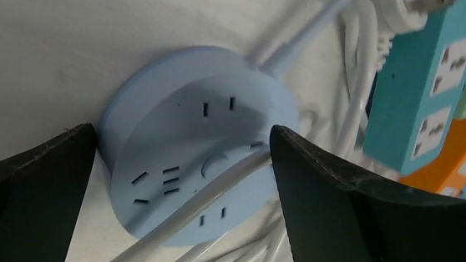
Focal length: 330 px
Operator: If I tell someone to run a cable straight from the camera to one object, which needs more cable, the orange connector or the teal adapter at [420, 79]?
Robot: the orange connector
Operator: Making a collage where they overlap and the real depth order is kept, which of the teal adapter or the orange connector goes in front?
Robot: the teal adapter
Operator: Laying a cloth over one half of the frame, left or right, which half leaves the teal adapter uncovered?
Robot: left
